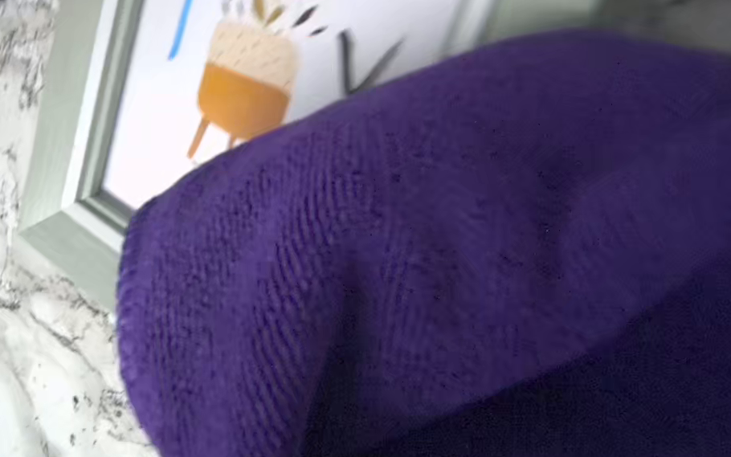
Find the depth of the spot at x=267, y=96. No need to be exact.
It's 15 cm away.
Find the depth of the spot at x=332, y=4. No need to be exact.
It's 14 cm away.
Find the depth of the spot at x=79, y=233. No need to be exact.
It's 19 cm away.
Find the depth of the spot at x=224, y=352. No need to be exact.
It's 8 cm away.
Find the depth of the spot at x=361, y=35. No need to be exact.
It's 14 cm away.
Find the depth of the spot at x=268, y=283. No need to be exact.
It's 8 cm away.
